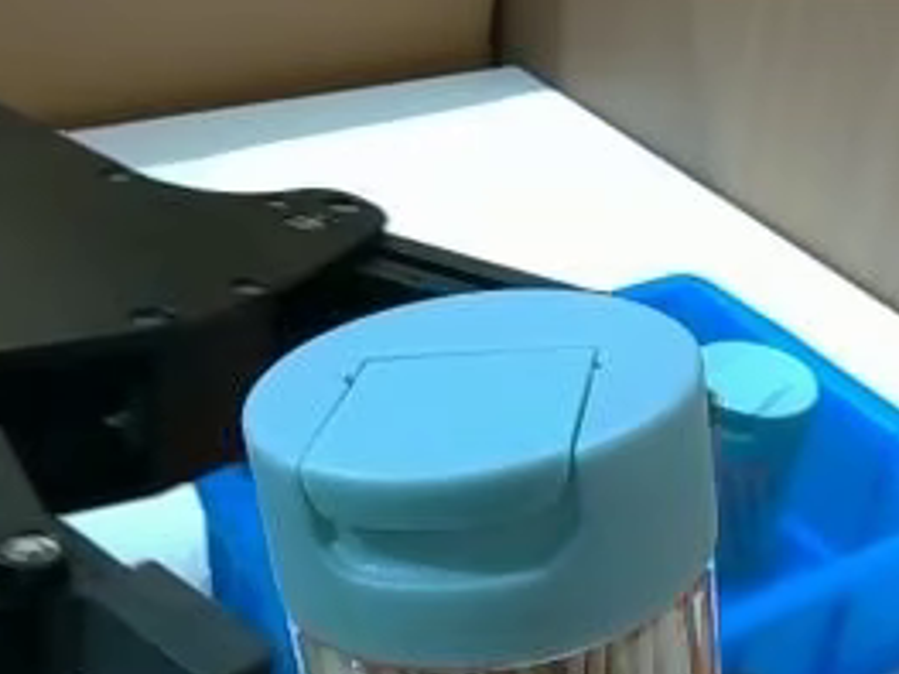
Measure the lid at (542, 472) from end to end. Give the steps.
True size ≈ 4.4 cm
Endpoints: (259, 513), (709, 448)
Apparent size = √((709 − 259)² + (513 − 448)²) = 455 px
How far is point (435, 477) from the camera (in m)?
0.116
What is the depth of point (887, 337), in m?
0.682
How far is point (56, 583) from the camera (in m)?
0.126
